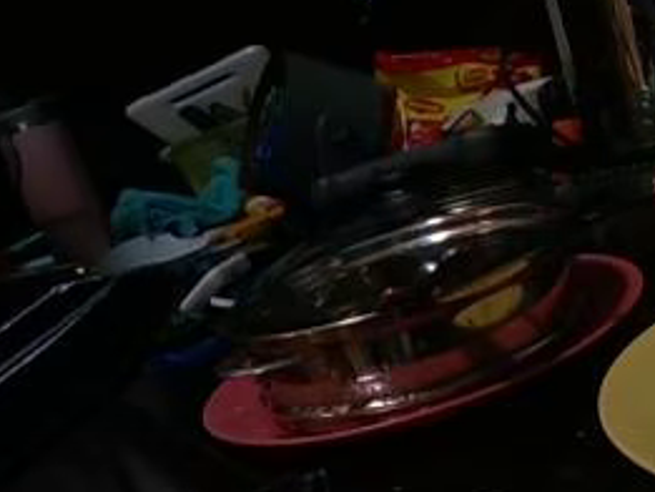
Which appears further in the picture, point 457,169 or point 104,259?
point 104,259

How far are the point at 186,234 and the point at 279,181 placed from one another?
17.1 cm

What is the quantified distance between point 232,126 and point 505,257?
28.79 inches

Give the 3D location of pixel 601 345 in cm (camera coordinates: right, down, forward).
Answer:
(11.5, 4.1, 41.5)

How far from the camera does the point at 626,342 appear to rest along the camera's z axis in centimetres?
41.3

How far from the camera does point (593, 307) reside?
1.424 feet

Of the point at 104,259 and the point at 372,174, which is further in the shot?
the point at 104,259

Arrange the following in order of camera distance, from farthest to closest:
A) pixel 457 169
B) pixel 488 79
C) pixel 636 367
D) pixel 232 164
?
pixel 232 164 → pixel 488 79 → pixel 457 169 → pixel 636 367

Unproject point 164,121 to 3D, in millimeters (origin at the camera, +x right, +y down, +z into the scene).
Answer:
(-170, -130, 1119)

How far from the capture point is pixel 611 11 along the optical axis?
22.82 inches

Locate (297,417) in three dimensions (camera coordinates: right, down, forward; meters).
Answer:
(-0.012, 0.070, 0.413)

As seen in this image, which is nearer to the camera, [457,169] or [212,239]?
[457,169]

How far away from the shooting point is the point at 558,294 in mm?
424

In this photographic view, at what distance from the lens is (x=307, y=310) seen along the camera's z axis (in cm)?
42.5

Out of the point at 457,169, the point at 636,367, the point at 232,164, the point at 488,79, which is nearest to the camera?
the point at 636,367

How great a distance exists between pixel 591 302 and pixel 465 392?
88 mm

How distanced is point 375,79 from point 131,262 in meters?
0.308

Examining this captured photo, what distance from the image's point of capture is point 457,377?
0.396 m

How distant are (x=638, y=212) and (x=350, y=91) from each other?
42.4cm

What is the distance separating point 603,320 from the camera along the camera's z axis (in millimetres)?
411

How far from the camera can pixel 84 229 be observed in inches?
43.53

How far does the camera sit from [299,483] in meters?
0.099

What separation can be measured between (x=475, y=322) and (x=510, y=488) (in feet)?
0.304
